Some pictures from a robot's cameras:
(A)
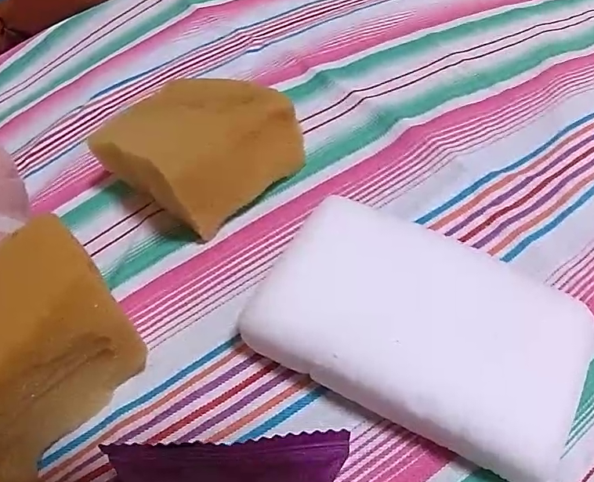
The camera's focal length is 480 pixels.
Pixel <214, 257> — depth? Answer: 6.7 inches.
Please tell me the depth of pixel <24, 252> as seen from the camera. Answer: 4.5 inches.
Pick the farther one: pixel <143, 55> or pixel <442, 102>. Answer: Pixel <143, 55>.
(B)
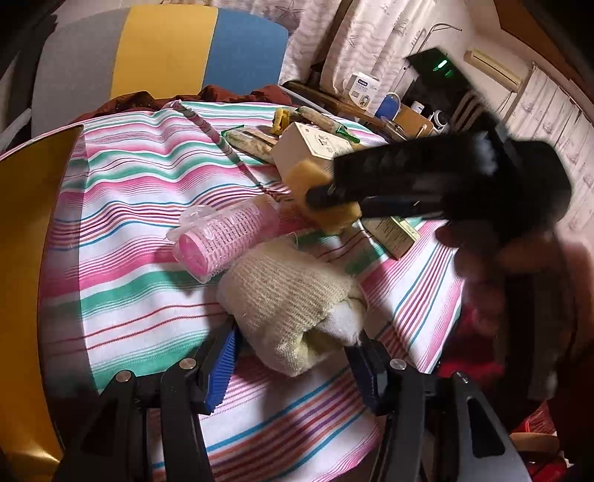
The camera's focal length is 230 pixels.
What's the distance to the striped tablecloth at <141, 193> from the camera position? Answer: 6.4 inches.
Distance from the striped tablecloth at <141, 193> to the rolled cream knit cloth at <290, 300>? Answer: 6.5 inches.
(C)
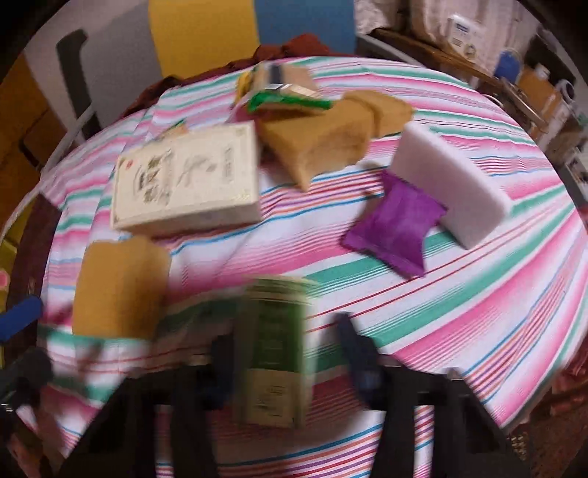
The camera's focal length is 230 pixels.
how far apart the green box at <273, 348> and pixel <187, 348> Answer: 2.5 inches.
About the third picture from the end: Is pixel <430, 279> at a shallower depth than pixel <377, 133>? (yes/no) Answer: Yes.
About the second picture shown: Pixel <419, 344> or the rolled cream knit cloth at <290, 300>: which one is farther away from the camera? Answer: Pixel <419, 344>.
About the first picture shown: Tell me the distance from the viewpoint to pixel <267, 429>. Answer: 5.1 inches.
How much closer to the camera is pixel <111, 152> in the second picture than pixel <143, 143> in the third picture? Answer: 1.5 inches.
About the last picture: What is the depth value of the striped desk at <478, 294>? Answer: 5.0 inches.
